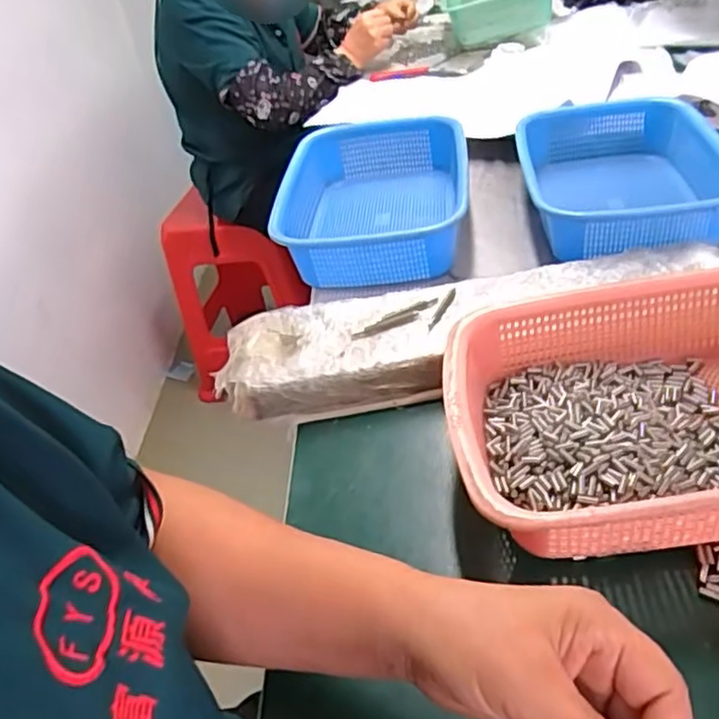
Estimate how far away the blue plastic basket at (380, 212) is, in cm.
76.3
